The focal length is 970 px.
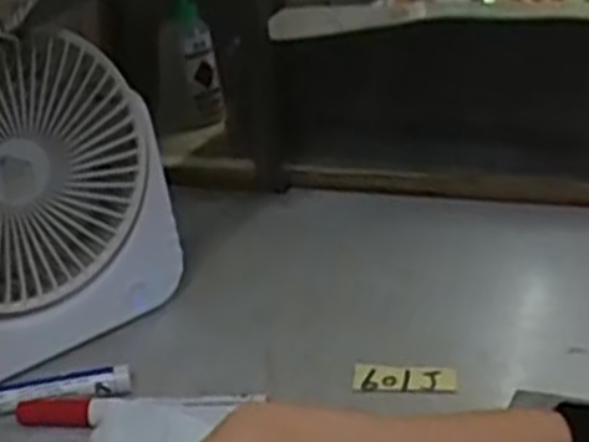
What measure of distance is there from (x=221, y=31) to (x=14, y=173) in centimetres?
38.1

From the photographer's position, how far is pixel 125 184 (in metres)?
0.595

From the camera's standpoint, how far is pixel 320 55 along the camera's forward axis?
0.813 metres

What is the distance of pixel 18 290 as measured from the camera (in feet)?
1.855

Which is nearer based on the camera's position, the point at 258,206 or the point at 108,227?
the point at 108,227

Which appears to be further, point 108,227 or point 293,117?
point 293,117

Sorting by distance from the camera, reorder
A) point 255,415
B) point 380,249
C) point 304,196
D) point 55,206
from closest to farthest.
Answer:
point 255,415 → point 55,206 → point 380,249 → point 304,196

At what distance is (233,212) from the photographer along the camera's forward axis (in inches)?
29.22

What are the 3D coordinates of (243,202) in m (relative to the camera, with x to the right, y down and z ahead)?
(-0.040, -0.015, 0.764)

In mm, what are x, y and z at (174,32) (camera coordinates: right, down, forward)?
(-111, -175, 910)

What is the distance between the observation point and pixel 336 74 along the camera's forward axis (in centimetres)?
81.5

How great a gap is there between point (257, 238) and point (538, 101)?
0.865ft

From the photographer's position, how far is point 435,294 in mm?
681

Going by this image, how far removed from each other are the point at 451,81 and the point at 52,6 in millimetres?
377

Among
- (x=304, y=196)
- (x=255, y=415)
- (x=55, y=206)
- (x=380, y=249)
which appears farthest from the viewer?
(x=304, y=196)

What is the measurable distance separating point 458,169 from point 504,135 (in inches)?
1.84

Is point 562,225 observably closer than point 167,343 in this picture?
No

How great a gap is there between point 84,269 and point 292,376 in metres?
0.142

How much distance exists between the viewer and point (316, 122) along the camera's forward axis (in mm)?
840

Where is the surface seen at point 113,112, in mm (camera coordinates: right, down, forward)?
(-107, -64, 578)

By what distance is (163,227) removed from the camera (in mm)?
615

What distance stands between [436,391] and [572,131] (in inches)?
12.78

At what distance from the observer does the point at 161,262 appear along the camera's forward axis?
0.620m
